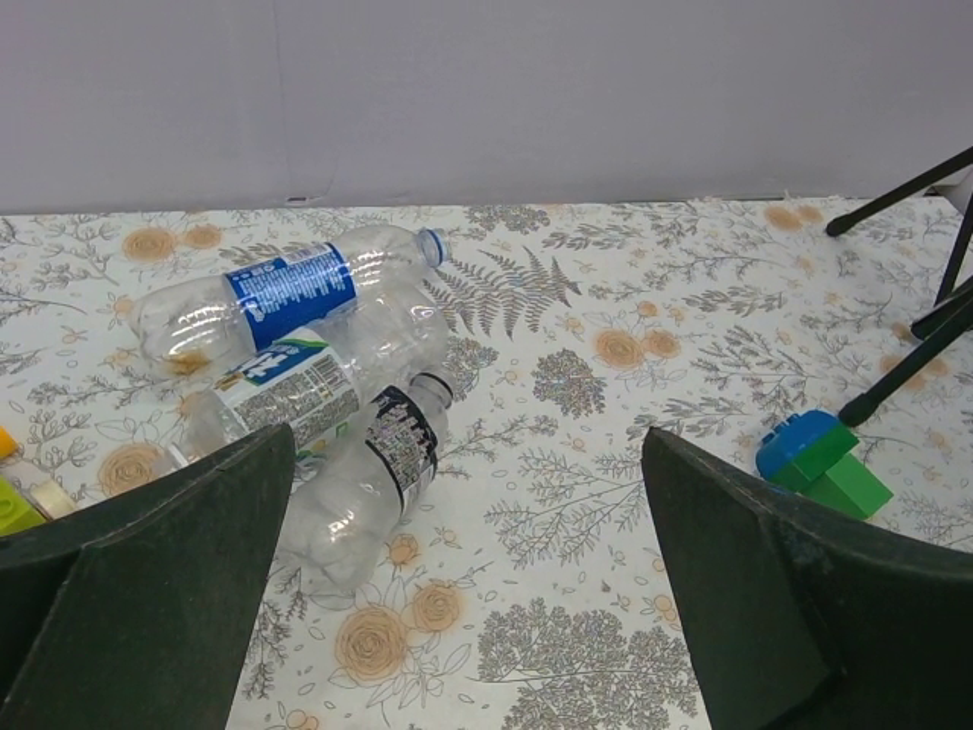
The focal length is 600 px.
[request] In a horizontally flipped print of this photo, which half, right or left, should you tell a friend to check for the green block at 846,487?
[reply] left
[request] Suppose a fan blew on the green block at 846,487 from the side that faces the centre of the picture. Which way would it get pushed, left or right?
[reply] right
